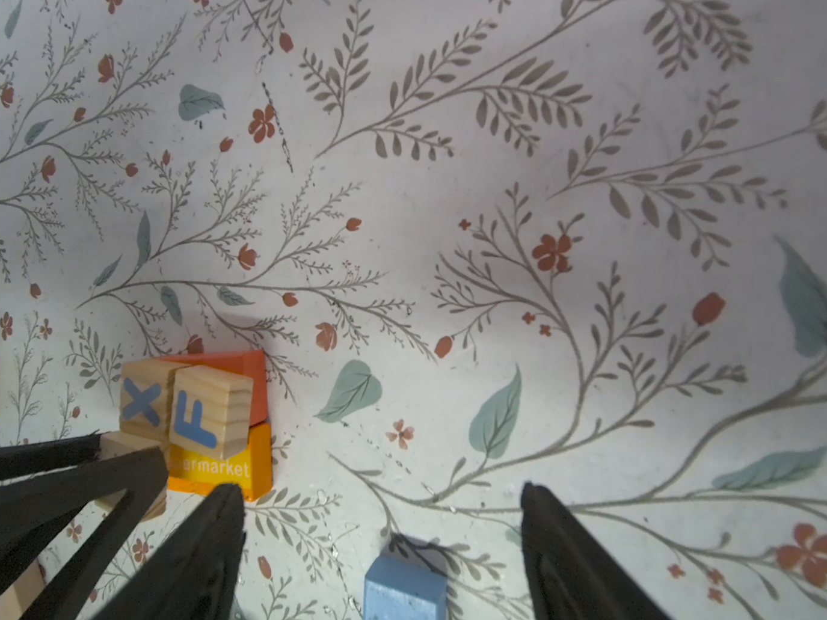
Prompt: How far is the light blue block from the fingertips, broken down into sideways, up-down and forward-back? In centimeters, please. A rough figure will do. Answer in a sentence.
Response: My fingers reach the light blue block once I move 1 centimeter to the right, 8 centimeters down and 2 centimeters forward.

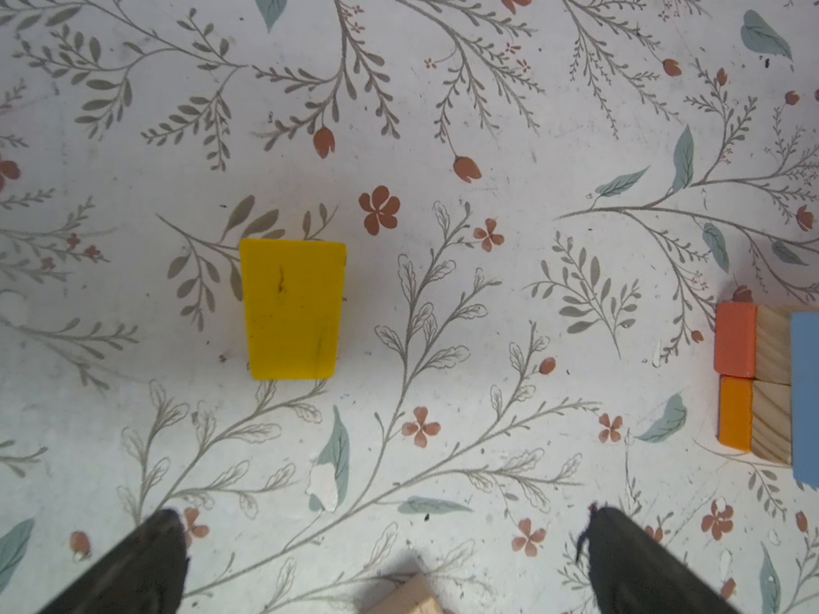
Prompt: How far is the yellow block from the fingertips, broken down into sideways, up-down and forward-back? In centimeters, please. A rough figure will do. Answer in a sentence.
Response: My fingers reach the yellow block once I move 3 centimeters to the left, 2 centimeters up and 6 centimeters forward.

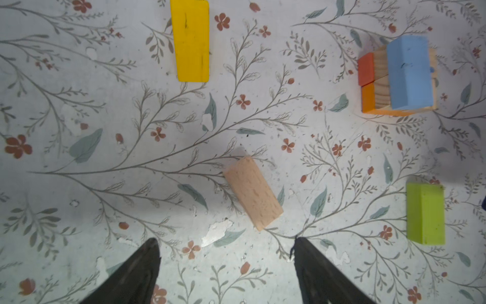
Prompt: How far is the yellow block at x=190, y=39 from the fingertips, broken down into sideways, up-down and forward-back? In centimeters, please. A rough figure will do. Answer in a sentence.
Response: My fingers reach the yellow block at x=190, y=39 once I move 3 centimeters to the left, 10 centimeters up and 11 centimeters forward.

